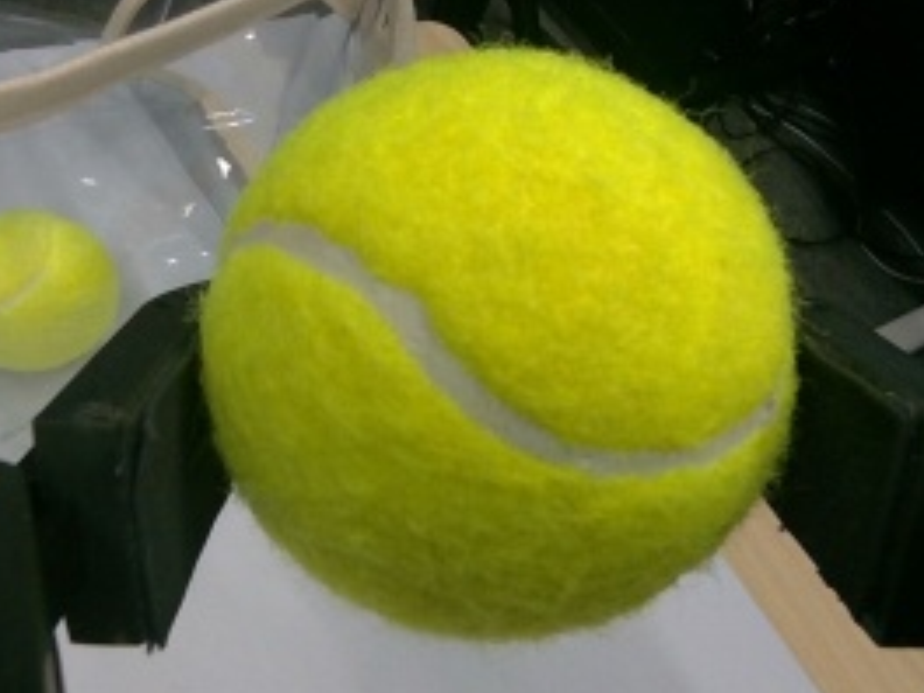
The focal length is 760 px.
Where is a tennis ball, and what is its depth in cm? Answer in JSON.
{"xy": [498, 330], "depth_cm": 6.1}
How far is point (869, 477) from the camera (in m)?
0.07
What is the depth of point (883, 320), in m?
1.46
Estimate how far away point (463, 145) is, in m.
0.07
